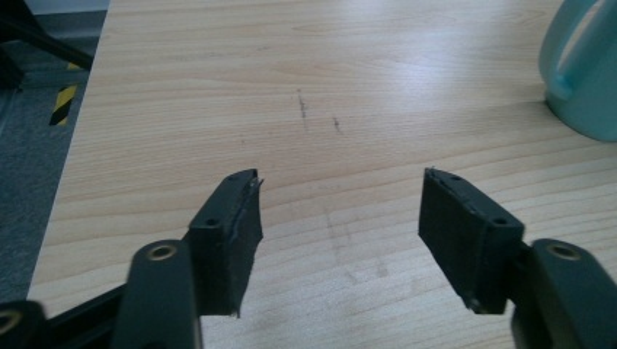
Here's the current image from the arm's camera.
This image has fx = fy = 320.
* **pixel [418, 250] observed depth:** 7 in.
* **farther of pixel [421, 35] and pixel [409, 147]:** Pixel [421, 35].
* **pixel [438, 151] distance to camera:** 8 in.
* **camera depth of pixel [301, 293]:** 6 in.
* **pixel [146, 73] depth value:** 9 in.
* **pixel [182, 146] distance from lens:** 8 in.
